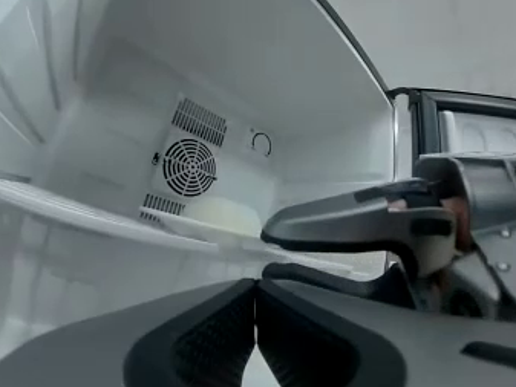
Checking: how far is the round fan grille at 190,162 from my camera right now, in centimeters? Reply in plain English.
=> Relative to the camera, the round fan grille at 190,162 sits at a depth of 32.0 cm.
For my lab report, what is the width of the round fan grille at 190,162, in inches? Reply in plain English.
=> The real width of the round fan grille at 190,162 is roughly 3.0 in.
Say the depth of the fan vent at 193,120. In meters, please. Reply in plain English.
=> The fan vent at 193,120 has a depth from the camera of 0.329 m.
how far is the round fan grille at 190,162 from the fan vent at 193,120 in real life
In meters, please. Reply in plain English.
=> The distance from the fan vent at 193,120 to the round fan grille at 190,162 is 0.064 m.
